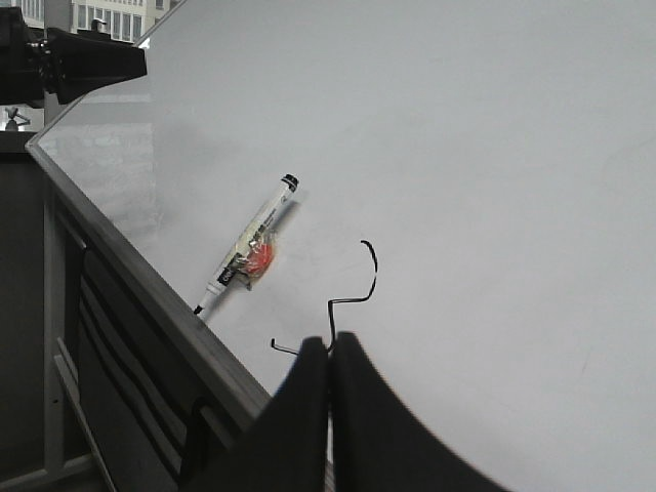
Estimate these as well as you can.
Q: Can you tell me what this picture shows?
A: A pale tabletop holds a white marker with a black cap, a small crumpled clear and reddish item beside it, and a thin bent black piece, with dark gripper parts at the edges.
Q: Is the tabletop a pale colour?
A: Yes, the tabletop is white or very light grey.
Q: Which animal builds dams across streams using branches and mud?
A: Beavers build dams from branches and mud.
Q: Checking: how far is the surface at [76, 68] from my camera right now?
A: 37.7 cm.
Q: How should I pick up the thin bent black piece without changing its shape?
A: Pinch it gently and lift slowly.
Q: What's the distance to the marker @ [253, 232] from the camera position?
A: 41.3 cm.
